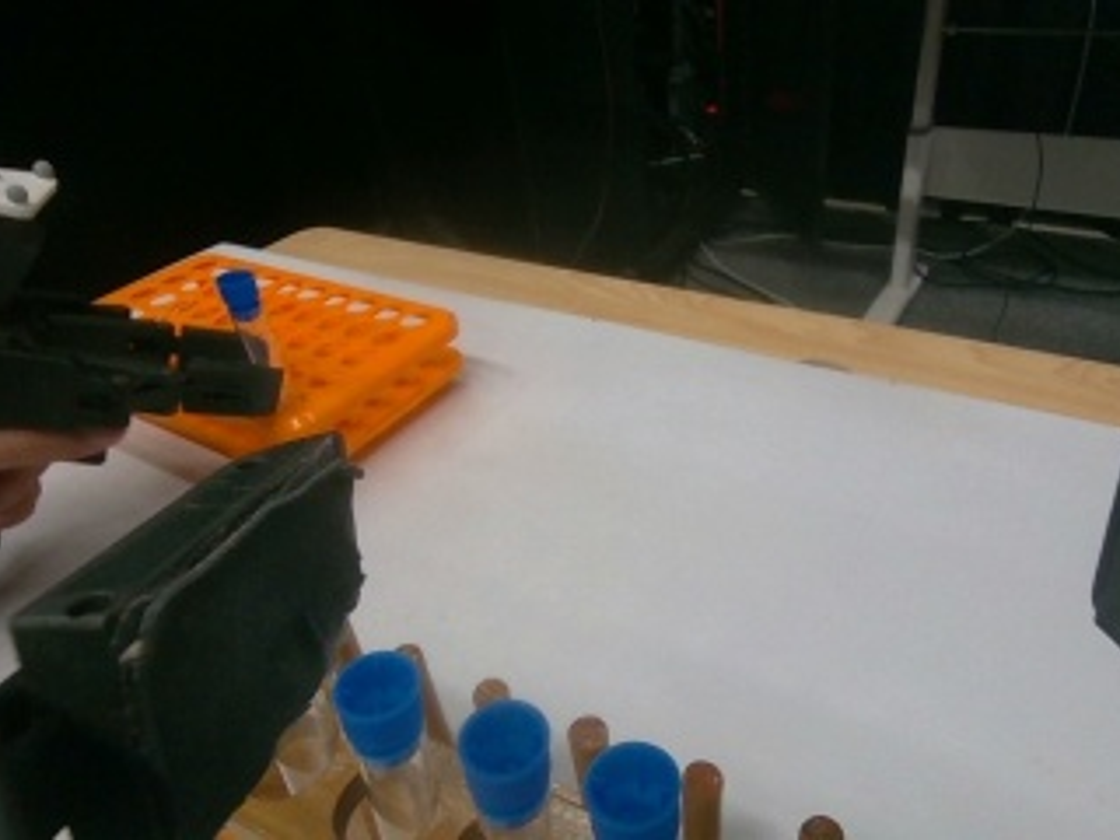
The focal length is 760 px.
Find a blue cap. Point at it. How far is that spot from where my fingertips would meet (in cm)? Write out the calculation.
Where the fingertips would meet: pixel (706, 477), depth ≈ 11.2 cm
Blue cap: pixel (505, 729), depth ≈ 13.6 cm
Ahead = object depth - fingertip depth = 13.6 - 11.2 = 2.4 cm
Right of the fingertips ≈ -3.4 cm
Down from the fingertips ≈ 4.7 cm
Distance = √(ahead² + right² + down²) = √(2.4² + (-3.4)² + 4.7²) = 6.3 cm
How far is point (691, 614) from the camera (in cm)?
31.1
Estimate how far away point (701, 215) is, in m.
2.060
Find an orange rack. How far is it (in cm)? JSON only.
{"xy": [372, 358], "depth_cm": 40.2}
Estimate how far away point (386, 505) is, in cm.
37.8
